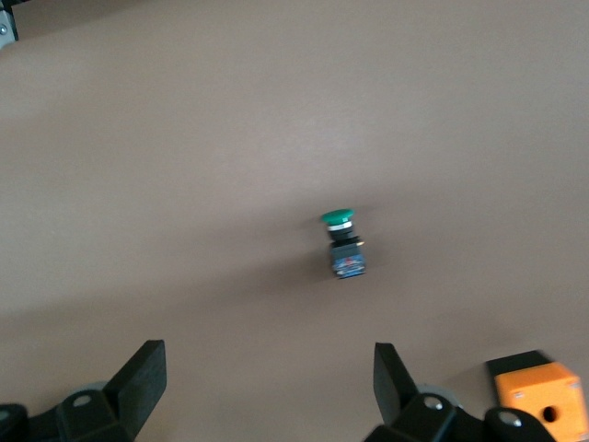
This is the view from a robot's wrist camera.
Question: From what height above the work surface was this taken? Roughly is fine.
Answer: The camera is 442 mm above the work surface.

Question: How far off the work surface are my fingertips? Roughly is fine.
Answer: The tool tip's height over the work surface is 288 mm.

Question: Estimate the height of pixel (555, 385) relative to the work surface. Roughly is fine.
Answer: Relative to the work surface, the height of pixel (555, 385) is 62 mm.

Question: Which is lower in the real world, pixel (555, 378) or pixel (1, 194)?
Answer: Of pixel (555, 378) and pixel (1, 194), pixel (1, 194) is lower.

